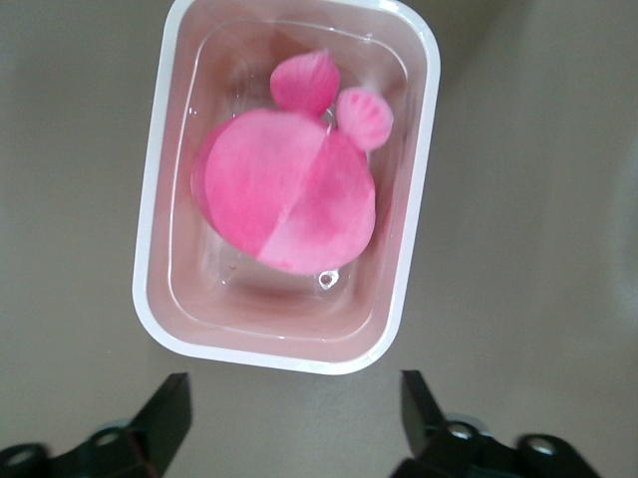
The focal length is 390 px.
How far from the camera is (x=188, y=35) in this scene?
33.9 centimetres

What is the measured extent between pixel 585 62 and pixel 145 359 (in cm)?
65.7

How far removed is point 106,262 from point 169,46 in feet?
0.892

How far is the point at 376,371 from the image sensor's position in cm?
48.8

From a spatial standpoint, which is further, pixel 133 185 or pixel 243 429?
pixel 243 429

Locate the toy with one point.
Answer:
(283,194)

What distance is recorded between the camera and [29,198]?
0.455 metres

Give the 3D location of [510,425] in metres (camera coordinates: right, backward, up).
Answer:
(0.249, -0.502, -0.243)

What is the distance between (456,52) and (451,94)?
5.0 centimetres

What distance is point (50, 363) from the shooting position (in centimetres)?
46.9

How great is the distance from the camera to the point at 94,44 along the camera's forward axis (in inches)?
17.57

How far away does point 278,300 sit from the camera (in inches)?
18.42

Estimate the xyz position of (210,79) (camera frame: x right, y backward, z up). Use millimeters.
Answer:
(-120, -416, 175)

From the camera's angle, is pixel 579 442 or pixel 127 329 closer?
pixel 127 329

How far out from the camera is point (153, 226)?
0.328 metres

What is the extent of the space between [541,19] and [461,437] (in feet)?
1.766

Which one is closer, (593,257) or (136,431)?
(136,431)

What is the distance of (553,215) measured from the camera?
483 millimetres
